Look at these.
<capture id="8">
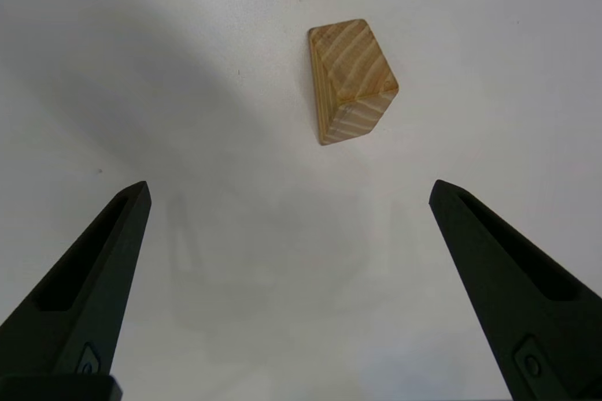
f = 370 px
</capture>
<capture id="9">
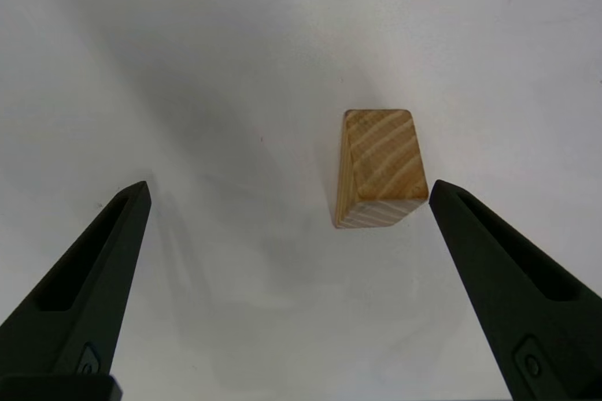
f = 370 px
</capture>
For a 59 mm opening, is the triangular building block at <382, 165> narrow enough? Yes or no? Yes
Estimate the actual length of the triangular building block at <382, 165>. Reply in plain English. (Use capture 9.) My estimate is 46 mm.
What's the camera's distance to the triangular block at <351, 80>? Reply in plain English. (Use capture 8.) 138 mm, roughly.
